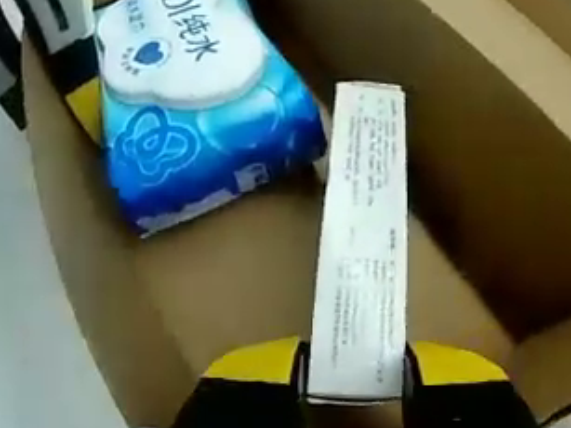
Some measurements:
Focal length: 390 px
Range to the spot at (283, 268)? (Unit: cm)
18.2 cm
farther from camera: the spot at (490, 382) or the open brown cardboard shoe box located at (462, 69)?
The open brown cardboard shoe box located at (462, 69)
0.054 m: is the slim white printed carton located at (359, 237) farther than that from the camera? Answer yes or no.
Yes
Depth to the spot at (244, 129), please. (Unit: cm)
15.7 cm
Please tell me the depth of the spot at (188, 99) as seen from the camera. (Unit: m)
0.151 m
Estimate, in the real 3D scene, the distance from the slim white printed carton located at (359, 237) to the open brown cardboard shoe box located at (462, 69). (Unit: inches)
3.1 in
